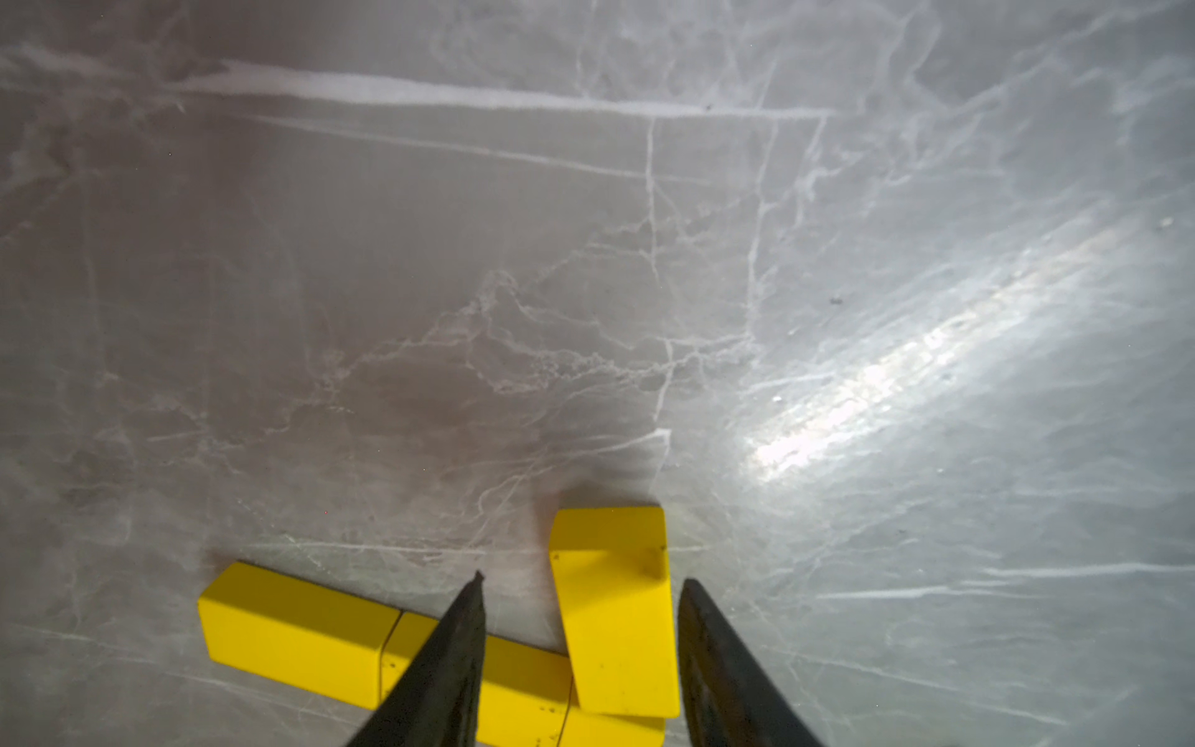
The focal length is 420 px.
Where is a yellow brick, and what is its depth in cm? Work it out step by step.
Position in the image: (292, 631)
Edges: (198, 602), (380, 658)
Size in the image = √((380 − 198)² + (658 − 602)²) = 190 px
True size ≈ 6.0 cm
Distance from the camera = focal length × true size / size in the image = 420 × 6.0 / 190 = 13.3 cm
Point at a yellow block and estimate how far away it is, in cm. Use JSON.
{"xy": [607, 546], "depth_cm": 10.5}
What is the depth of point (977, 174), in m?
0.077
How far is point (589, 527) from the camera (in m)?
0.110
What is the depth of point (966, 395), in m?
0.092
